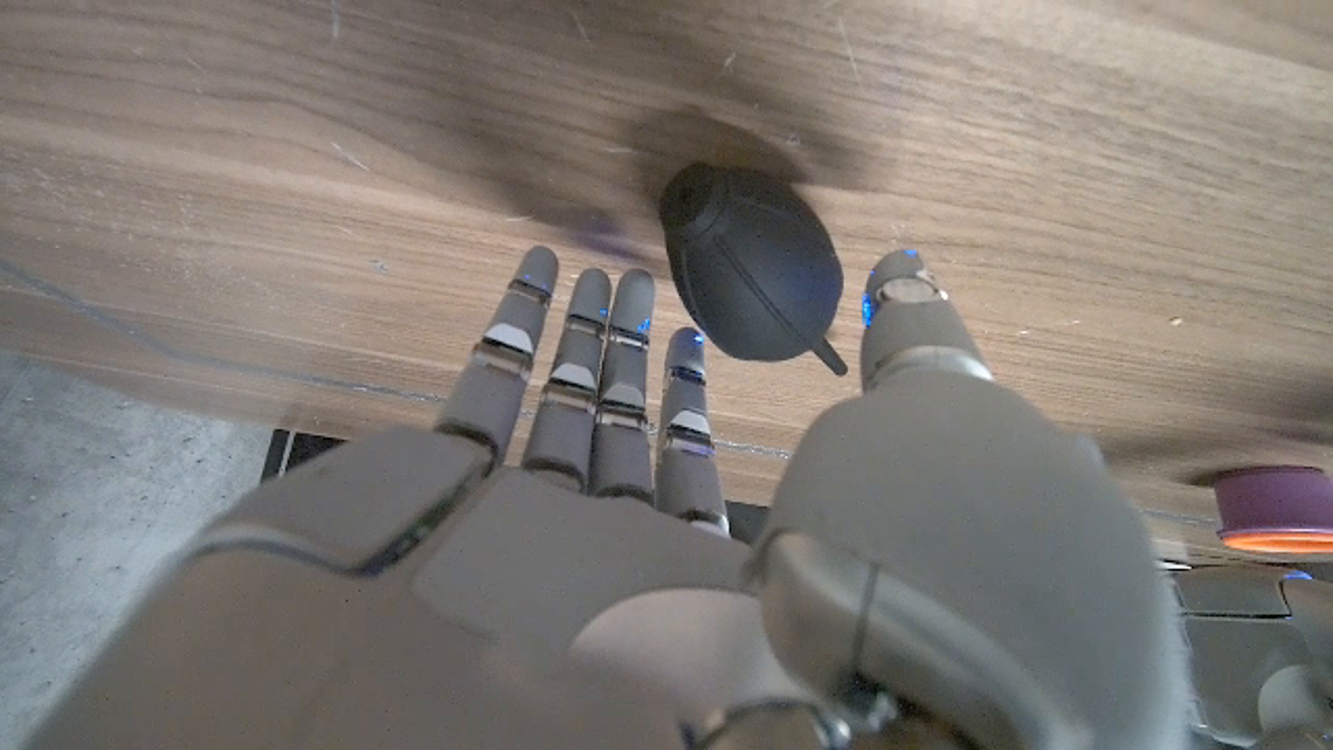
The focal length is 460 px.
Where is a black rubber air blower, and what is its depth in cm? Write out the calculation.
Position in the image: (755, 259)
Edges: (672, 273), (840, 265)
Span in the image = sqrt((840 - 672)^2 + (273 - 265)^2) = 168 px
Real span ≈ 5.3 cm
Depth = focal length * real span / span in the image = 460 * 5.3 / 168 = 14.5 cm
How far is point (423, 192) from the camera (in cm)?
18.6
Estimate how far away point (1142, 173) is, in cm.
14.0
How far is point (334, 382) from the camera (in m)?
0.416
